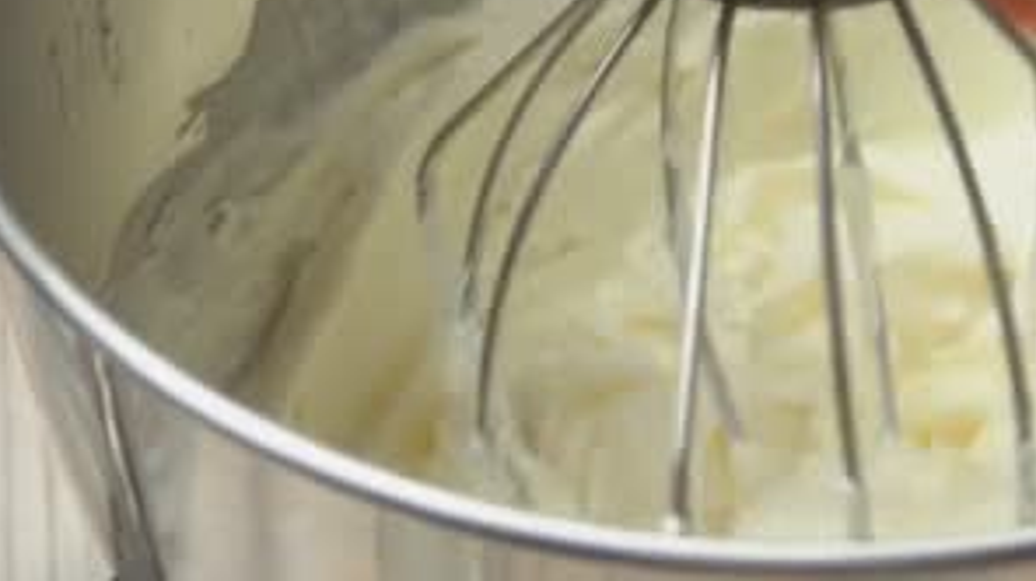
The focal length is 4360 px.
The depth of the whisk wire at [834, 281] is 57 cm.
